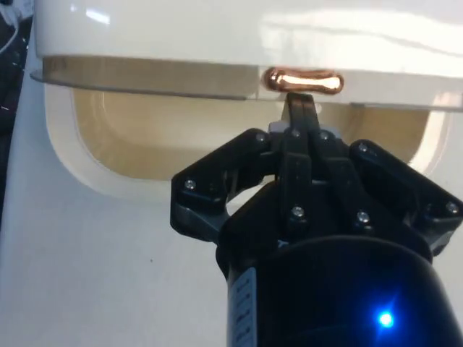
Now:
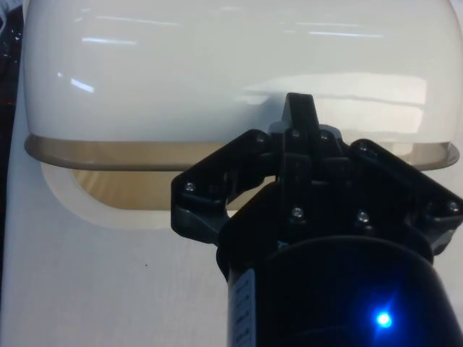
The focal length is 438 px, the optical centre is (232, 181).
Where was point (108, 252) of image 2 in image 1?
[111, 245]
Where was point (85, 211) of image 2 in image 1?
[92, 177]
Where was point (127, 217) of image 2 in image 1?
[137, 186]
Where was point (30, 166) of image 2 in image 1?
[33, 147]
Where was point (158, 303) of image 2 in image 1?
[161, 304]
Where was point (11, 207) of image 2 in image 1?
[11, 191]
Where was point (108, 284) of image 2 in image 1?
[109, 280]
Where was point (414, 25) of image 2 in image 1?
out of view
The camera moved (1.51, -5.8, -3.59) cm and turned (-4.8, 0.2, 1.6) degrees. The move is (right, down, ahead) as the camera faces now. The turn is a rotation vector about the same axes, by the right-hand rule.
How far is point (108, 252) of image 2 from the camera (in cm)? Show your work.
Same point in image 1: (111, 245)
Lens distortion: small
Corrected for the turn = (111, 245) rotated by (4.8, -0.2, -1.6) degrees = (112, 211)
Parallax in y = 211 − 252 = -41 px
Pixels from centre = 211 − 181 = 30 px
Depth = (focal length × move down − pixels from centre × move ahead) ÷ parallax = (438 × (-5.8) − 30 × (-3.59)) ÷ (-41) = (-2540.4 − (-107.7)) ÷ (-41) = -2432.7 ÷ (-41) = 59.3 cm
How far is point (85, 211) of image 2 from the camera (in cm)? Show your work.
Same point in image 1: (92, 177)
Lens distortion: small
Corrected for the turn = (92, 177) rotated by (4.8, -0.2, -1.6) degrees = (89, 144)
Parallax in y = 144 − 211 = -67 px
Pixels from centre = 144 − 181 = -37 px
Depth = (focal length × move down − pixels from centre × move ahead) ÷ parallax = (438 × (-5.8) − (-37) × (-3.59)) ÷ (-67) = (-2540.4 − 132.83) ÷ (-67) = -2673.23 ÷ (-67) = 39.9 cm
